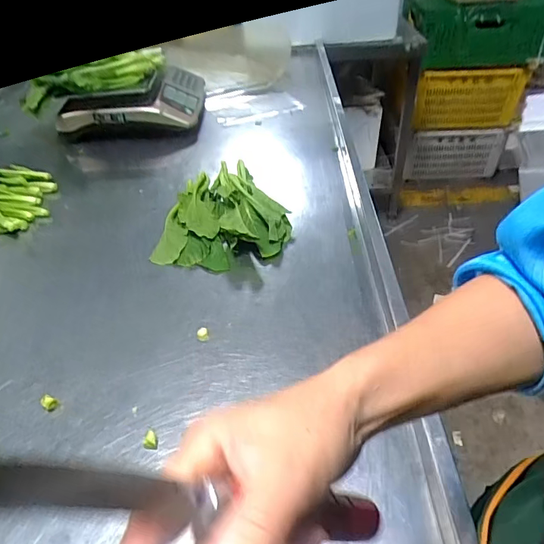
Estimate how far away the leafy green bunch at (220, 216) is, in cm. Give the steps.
Endpoints: (163, 228), (292, 228)
True size ≈ 24.9 cm
Size in the image = 292 − 163 = 129 px
Focal length ≈ 450 px
Distance from the camera = focal length × true size / size in the image = 450 × 24.9 / 129 = 86.9 cm
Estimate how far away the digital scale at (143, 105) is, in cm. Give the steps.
Endpoints: (58, 111), (204, 104)
True size ≈ 40.3 cm
Size in the image = √((204 − 58)² + (111 − 104)²) = 146 px
Distance from the camera = focal length × true size / size in the image = 450 × 40.3 / 146 = 124.2 cm
